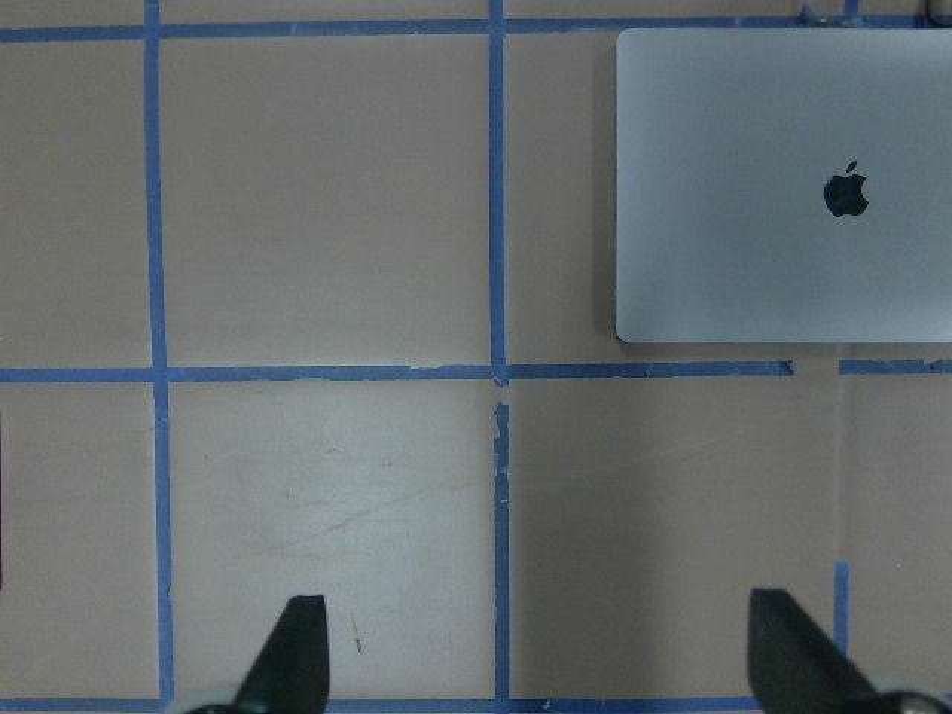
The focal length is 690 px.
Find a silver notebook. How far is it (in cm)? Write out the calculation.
Pixel: (789, 185)
Endpoints: (783, 30), (783, 342)
Span in the image = 342 - 30 = 312 px
Actual span ≈ 21.3 cm
Distance from the camera = focal length · actual span / span in the image = 690 · 21.3 / 312 = 47.1 cm
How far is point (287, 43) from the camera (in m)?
0.481
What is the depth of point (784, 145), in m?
0.473
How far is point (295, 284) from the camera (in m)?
0.487
